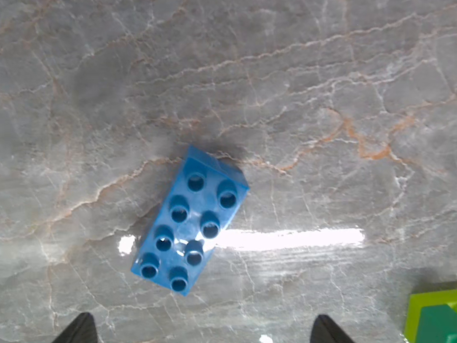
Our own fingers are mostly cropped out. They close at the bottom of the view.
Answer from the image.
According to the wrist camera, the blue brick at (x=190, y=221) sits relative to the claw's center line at 1.1 centimetres up.
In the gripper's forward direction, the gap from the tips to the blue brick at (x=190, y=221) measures 4.4 centimetres.
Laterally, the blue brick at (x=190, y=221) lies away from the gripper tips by 0.4 centimetres to the left.
